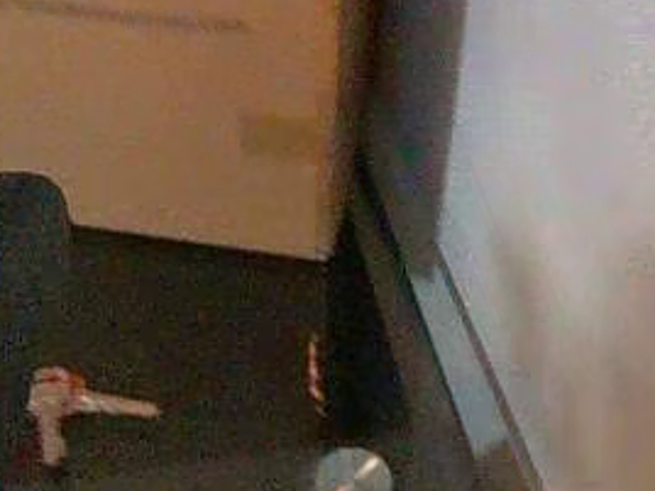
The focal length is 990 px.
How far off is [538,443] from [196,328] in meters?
0.149

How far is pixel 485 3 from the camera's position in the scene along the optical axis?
1.280 ft

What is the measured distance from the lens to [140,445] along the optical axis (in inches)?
15.19

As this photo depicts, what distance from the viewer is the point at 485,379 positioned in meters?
0.452

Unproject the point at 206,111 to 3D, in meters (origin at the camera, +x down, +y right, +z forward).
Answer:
(-0.057, -0.051, 0.417)

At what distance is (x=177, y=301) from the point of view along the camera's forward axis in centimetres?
44.4

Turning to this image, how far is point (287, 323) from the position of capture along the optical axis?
440mm

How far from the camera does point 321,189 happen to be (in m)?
0.442

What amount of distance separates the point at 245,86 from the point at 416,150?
0.129 m

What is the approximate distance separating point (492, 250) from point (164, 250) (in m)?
0.153

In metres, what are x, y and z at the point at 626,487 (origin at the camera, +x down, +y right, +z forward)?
(0.079, 0.100, 0.344)

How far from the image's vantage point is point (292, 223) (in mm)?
456

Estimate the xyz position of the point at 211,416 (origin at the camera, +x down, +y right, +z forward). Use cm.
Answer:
(6.6, -4.5, 39.8)

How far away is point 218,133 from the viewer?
425 millimetres

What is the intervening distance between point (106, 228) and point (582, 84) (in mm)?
248

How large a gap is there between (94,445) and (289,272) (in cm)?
12.5

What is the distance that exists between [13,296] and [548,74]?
287mm

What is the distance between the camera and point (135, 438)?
0.388 meters
